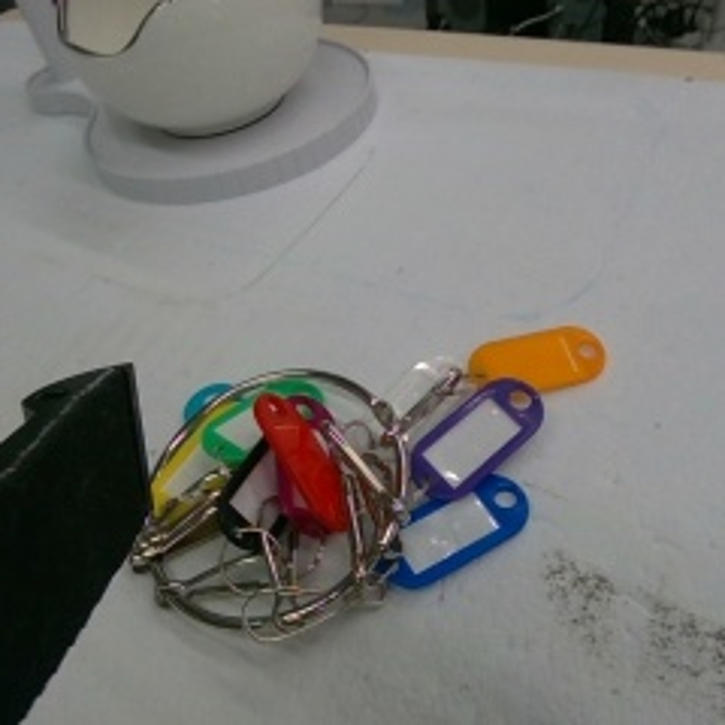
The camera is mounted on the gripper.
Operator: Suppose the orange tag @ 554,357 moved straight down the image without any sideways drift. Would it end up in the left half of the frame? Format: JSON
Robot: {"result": "no"}
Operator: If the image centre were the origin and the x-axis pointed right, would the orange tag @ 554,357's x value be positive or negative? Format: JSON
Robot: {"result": "positive"}
